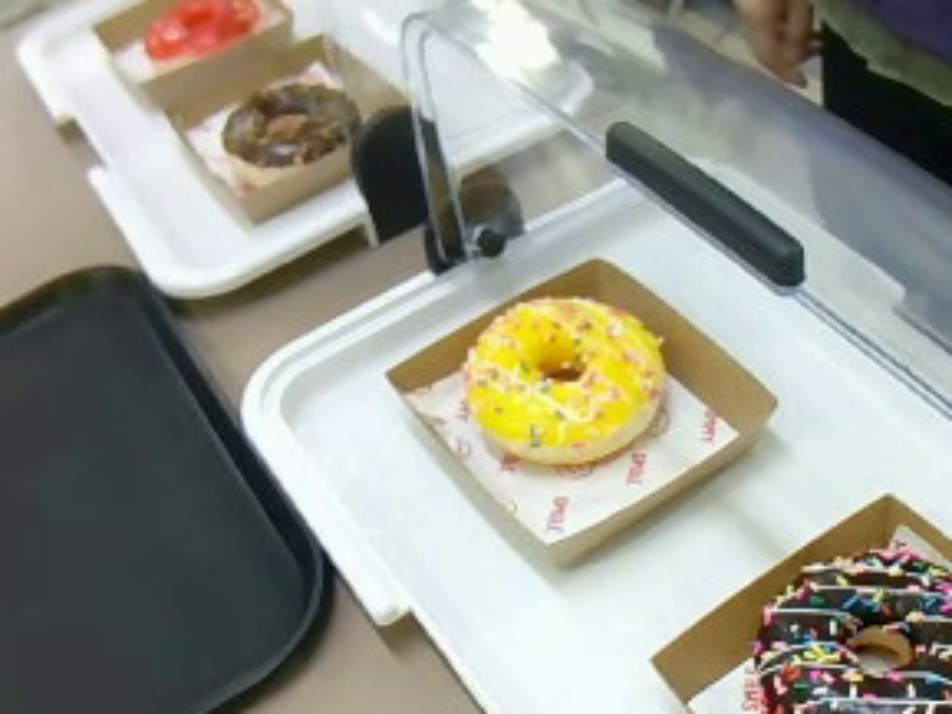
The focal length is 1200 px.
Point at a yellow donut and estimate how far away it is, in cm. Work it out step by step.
Pixel: (564, 373)
Endpoints: (466, 381), (663, 381)
Apparent span = 663 − 466 = 197 px
True span ≈ 9.4 cm
Depth = focal length × true span ÷ apparent span = 1200 × 9.4 ÷ 197 = 57.3 cm
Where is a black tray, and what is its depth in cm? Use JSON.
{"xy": [51, 561], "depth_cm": 58.9}
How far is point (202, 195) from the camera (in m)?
0.757
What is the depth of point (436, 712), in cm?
51.2
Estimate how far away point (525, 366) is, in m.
0.573
